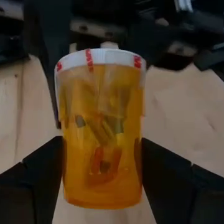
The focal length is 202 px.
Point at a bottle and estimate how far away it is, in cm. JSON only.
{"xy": [101, 137], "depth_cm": 9.0}
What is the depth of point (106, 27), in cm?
14.8
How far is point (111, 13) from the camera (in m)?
0.145
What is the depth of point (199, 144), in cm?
25.6
